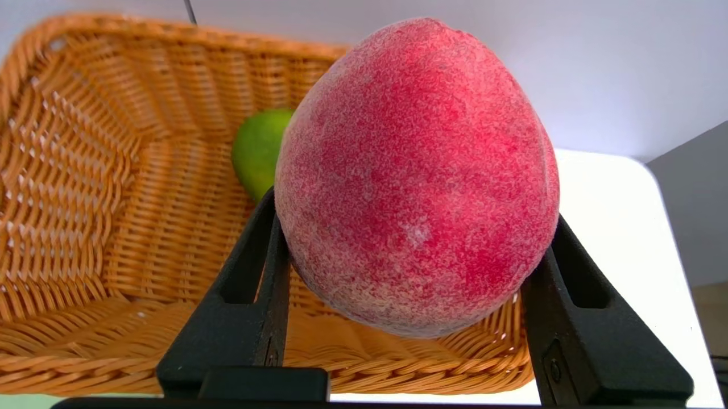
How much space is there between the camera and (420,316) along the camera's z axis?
0.264 feet

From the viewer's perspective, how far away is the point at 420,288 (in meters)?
0.076

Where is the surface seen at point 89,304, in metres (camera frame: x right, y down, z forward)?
(-0.161, 0.057, 0.212)

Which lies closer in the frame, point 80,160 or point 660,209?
point 80,160

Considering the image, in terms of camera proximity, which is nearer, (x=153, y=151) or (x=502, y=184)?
(x=502, y=184)

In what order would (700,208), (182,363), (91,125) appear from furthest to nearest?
(700,208) > (91,125) > (182,363)

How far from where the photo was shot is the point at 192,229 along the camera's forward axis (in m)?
0.252

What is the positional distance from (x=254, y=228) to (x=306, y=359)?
10.2 cm

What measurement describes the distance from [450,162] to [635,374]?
50 mm

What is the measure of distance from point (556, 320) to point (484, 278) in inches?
0.86

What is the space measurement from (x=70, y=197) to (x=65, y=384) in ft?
0.386

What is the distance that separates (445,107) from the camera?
0.239 feet

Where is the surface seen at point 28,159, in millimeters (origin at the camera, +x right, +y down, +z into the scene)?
(-178, -25, 193)

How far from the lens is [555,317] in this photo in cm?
8.3

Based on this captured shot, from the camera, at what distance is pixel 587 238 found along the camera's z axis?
308 millimetres

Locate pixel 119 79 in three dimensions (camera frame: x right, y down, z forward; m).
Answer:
(-0.155, -0.081, 0.230)

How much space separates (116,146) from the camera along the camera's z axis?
0.248 meters

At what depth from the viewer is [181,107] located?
0.255m

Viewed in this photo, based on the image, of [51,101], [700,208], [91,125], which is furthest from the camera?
[700,208]

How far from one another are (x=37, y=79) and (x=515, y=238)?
0.825ft

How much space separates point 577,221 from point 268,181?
25.8cm

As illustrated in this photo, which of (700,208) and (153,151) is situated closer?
(153,151)

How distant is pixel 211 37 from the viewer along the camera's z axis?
0.214 m
